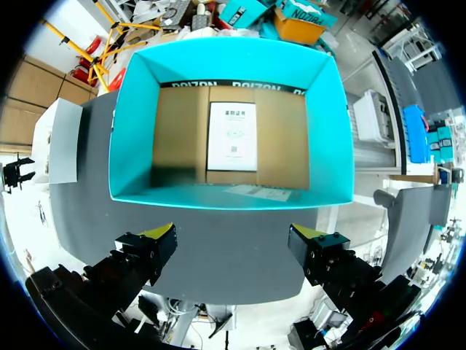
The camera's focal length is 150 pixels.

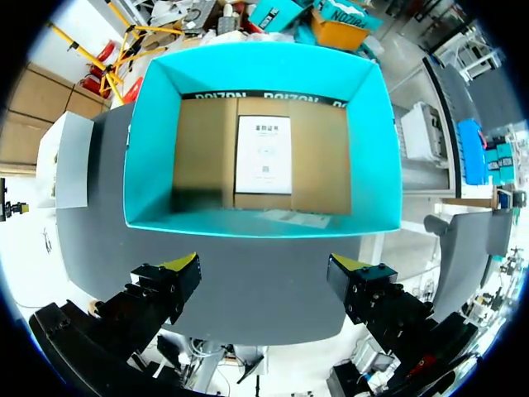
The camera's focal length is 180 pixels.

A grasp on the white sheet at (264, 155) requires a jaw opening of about 11.1 cm.
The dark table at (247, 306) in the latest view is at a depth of 35.2 cm.
